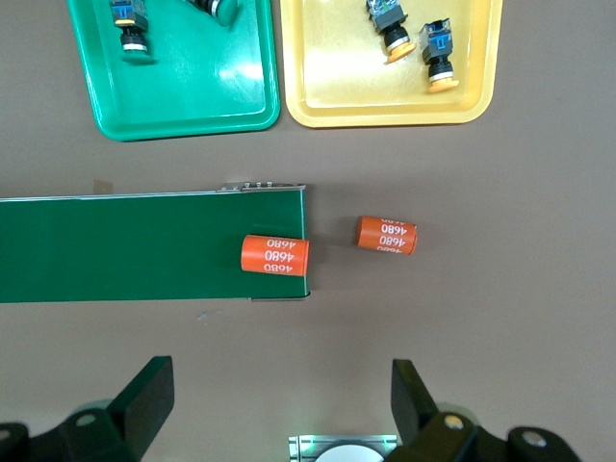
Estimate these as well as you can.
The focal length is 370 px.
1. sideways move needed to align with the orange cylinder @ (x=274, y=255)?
For the orange cylinder @ (x=274, y=255): 3.1 centimeters to the left.
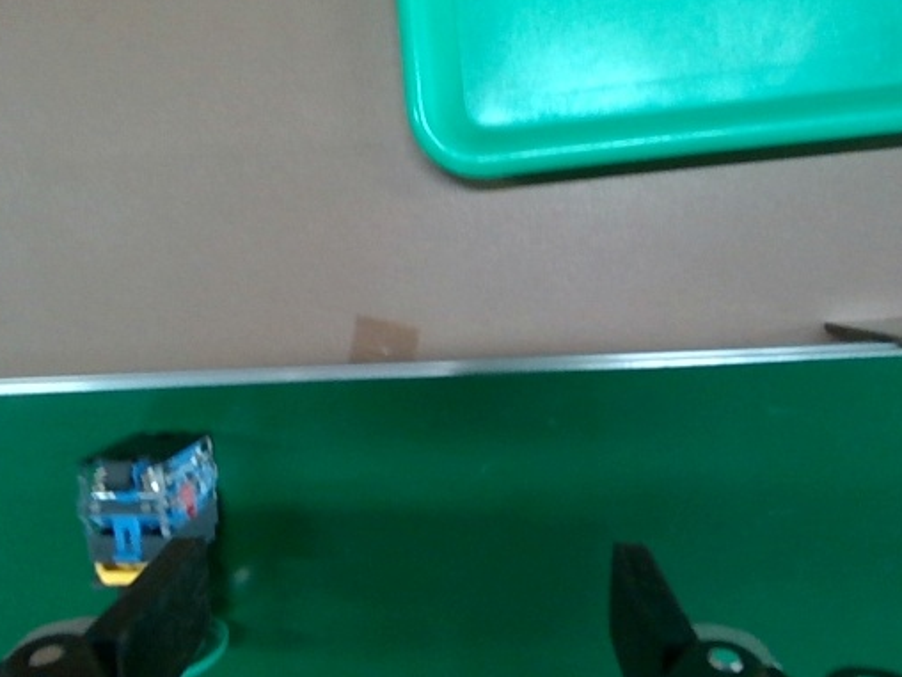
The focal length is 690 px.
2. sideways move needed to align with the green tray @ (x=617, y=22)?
For the green tray @ (x=617, y=22): 7.6 centimeters to the right.
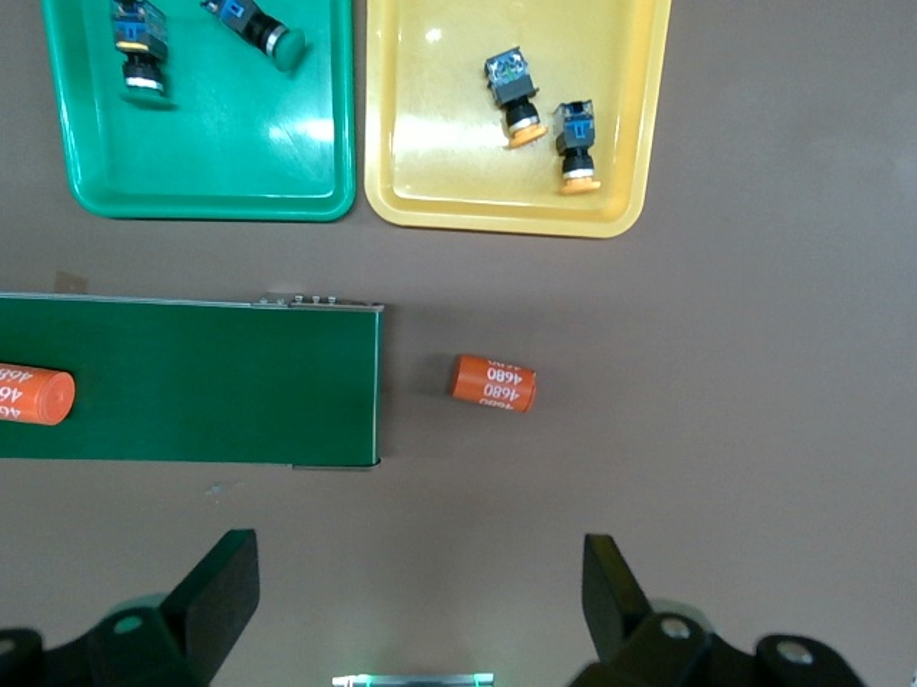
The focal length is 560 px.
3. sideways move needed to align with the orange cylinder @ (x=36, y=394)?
For the orange cylinder @ (x=36, y=394): 33.8 centimeters to the left.
